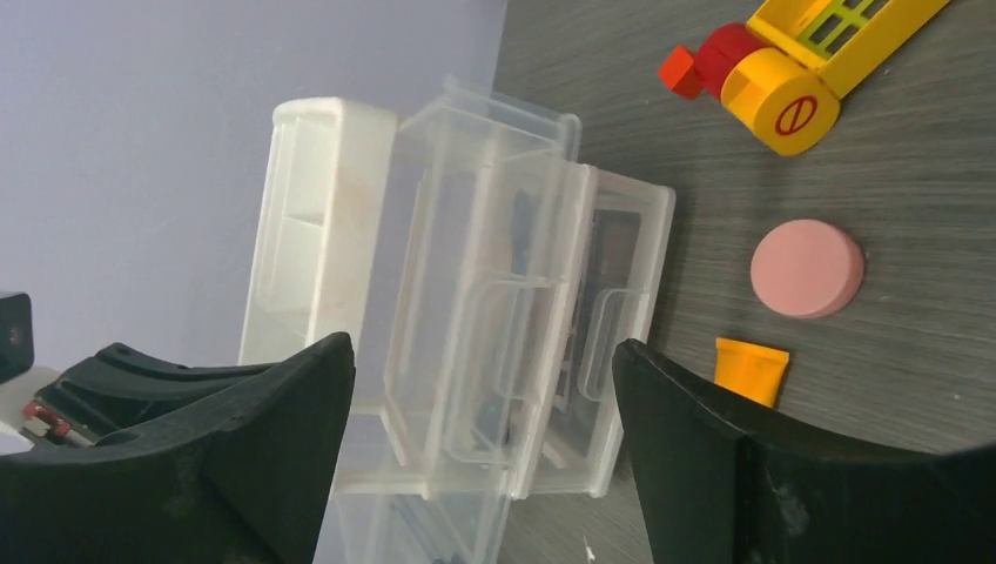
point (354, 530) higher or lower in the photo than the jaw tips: lower
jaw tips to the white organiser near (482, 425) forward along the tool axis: 7 centimetres
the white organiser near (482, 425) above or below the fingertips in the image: below
